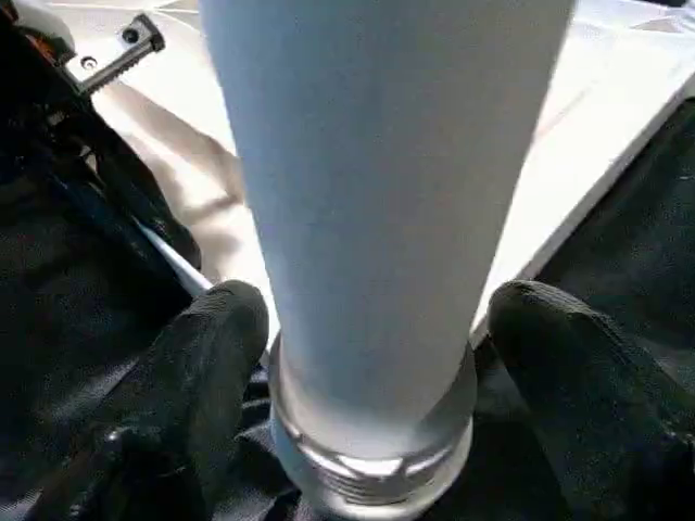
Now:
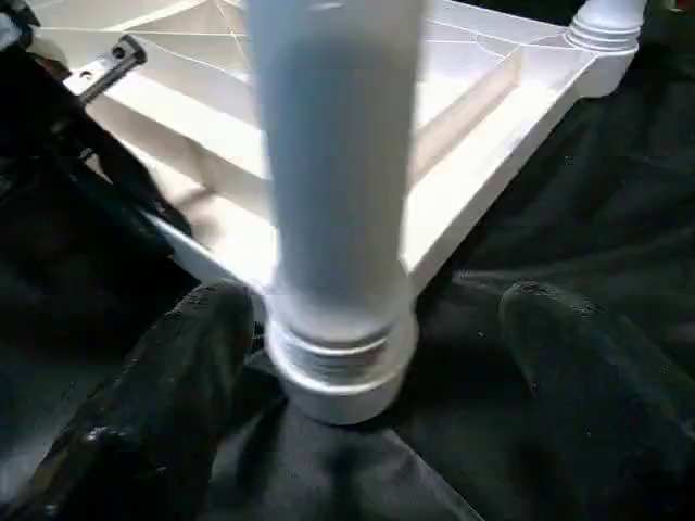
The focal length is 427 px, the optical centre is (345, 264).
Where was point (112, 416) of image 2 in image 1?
on the gripper
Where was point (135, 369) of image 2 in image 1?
on the gripper
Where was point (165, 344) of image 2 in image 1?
on the gripper
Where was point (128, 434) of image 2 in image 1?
on the gripper
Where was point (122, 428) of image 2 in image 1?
on the gripper
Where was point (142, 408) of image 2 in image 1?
on the gripper
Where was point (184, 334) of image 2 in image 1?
on the gripper
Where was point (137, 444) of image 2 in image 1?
on the gripper
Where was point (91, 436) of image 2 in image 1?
on the gripper
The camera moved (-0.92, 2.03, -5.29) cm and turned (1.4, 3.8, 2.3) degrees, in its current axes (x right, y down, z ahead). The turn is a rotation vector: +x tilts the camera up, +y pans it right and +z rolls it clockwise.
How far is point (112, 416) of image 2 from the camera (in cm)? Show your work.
In image 1: it moves with the camera, so can't triangulate
Depth ≈ 5.8 cm
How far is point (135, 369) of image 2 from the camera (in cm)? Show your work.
In image 1: it moves with the camera, so can't triangulate
Depth ≈ 6.7 cm
